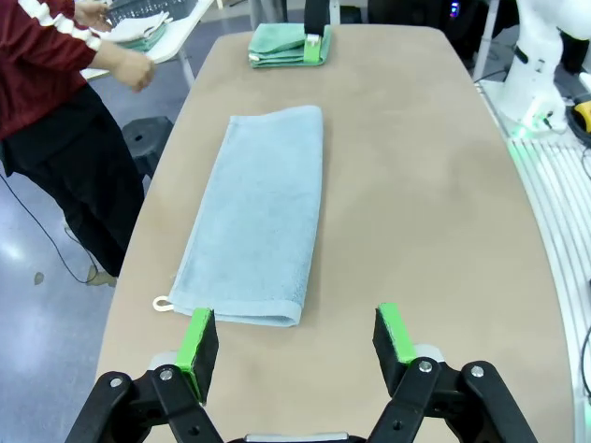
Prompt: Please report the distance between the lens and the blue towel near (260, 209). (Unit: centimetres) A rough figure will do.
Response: 47 centimetres

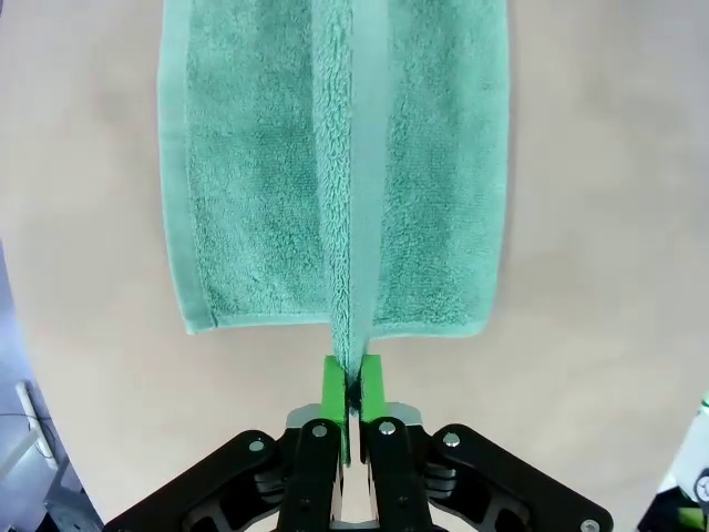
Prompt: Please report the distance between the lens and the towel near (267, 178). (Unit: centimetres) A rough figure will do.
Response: 20 centimetres

